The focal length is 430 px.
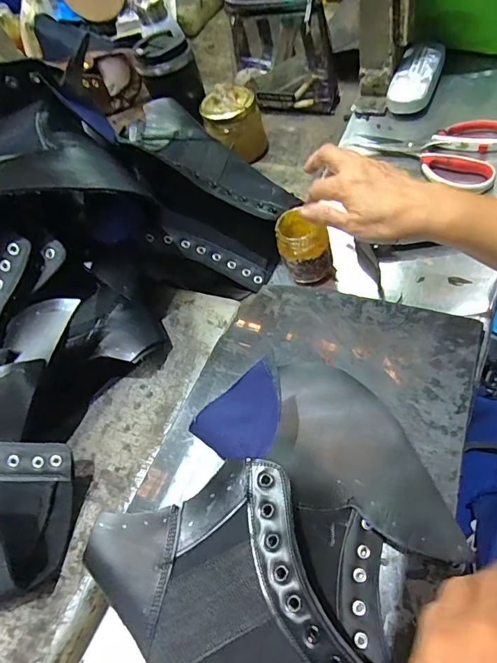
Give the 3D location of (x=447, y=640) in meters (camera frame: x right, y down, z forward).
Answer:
(0.083, 0.129, 0.153)

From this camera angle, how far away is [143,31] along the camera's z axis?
0.874m

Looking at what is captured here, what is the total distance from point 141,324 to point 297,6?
51.0 cm

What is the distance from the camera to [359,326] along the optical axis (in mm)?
414

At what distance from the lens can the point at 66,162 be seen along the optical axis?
0.409 metres

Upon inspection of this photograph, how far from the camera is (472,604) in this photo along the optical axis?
0.542 feet

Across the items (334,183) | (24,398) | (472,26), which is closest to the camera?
(334,183)

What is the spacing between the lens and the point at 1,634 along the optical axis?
14.02 inches

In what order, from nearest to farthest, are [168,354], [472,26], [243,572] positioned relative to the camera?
1. [243,572]
2. [168,354]
3. [472,26]

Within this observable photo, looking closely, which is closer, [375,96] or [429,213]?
[429,213]

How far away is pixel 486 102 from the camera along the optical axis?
61.6 centimetres

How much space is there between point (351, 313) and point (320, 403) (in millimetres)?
107

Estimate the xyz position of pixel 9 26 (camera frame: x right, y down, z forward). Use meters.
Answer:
(-0.502, -0.650, 1.104)

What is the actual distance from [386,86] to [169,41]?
32.2cm

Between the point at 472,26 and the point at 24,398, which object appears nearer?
the point at 24,398

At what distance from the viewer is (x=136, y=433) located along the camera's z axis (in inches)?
16.90

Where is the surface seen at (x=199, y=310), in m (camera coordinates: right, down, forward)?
(-0.049, -0.019, 0.499)

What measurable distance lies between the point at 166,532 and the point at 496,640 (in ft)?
0.689

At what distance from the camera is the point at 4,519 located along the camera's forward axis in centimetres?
38.9

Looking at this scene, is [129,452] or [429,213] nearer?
[429,213]

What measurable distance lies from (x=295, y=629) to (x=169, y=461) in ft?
0.614

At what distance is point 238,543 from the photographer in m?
0.282

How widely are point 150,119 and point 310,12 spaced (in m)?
0.288
